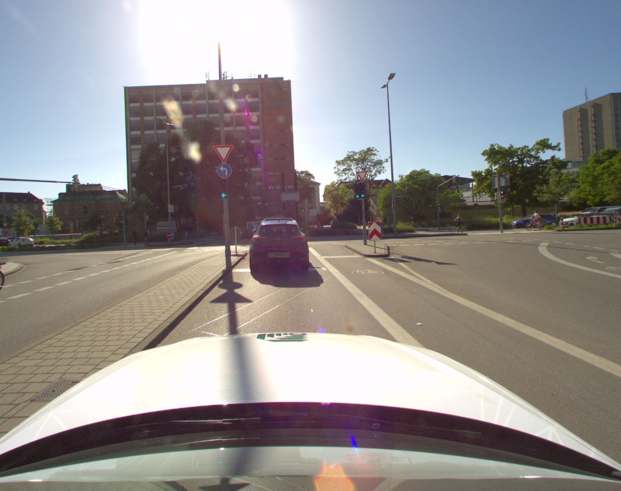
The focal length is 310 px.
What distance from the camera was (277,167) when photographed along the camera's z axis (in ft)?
251

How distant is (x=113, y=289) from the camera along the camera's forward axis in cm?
678

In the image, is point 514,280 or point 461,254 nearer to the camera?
point 514,280

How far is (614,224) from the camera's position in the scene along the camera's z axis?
965 inches

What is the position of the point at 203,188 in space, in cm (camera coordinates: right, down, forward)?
(-1792, -917, 4807)

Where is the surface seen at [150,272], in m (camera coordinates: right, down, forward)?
(-5.06, 0.86, 9.21)

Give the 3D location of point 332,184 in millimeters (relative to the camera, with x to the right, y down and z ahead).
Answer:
(4991, -15499, 77823)

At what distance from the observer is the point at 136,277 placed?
8357mm

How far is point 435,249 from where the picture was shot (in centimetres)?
1433

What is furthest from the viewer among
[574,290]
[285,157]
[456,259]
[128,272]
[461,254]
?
[285,157]

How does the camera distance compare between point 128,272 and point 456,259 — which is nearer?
point 128,272

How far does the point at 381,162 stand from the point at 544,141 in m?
27.7

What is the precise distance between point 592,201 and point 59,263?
210 feet

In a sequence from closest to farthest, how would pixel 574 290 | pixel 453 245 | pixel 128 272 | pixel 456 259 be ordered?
1. pixel 574 290
2. pixel 128 272
3. pixel 456 259
4. pixel 453 245

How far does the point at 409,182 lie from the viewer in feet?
140

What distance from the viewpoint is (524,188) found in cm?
4381

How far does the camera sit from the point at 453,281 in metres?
7.68

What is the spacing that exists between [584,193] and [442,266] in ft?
172

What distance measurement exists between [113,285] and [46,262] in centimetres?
1155

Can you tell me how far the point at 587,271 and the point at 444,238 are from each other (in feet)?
35.4

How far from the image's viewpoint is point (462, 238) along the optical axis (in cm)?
1971

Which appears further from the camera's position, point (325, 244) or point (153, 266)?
point (325, 244)

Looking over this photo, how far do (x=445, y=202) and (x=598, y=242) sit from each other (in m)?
28.8
